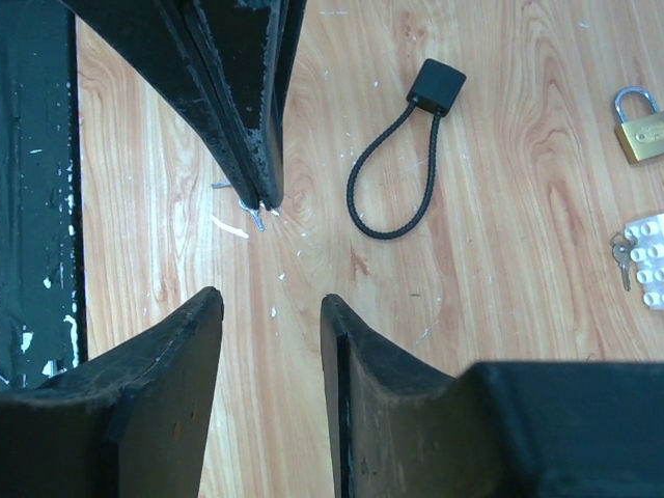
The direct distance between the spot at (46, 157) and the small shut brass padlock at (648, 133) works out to 457 millimetres.
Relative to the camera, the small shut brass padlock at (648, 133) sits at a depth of 351 millimetres.
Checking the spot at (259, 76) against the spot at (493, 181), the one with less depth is the spot at (259, 76).
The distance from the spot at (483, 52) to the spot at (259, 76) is 325 millimetres.
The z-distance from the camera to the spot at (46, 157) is 325 millimetres.
